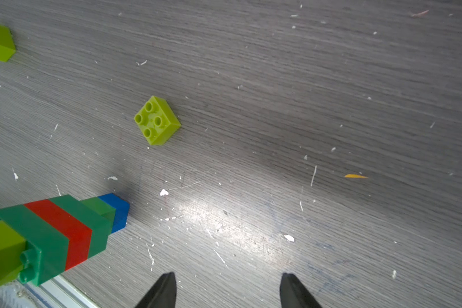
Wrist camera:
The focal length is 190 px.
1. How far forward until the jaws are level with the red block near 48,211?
around 0.078 m
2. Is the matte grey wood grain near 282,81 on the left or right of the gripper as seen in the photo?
right
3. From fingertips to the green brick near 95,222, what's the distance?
around 0.164 m
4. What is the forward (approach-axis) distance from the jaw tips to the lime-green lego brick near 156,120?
around 0.125 m
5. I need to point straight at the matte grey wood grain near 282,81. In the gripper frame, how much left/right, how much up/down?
right 0.041 m, then up 0.080 m
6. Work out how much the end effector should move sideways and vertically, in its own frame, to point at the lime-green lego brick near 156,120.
left 0.075 m, then up 0.047 m
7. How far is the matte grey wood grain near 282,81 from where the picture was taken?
around 0.163 m
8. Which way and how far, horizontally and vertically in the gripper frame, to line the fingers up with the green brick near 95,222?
left 0.135 m, then down 0.037 m
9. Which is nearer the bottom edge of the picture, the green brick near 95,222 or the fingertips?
the fingertips
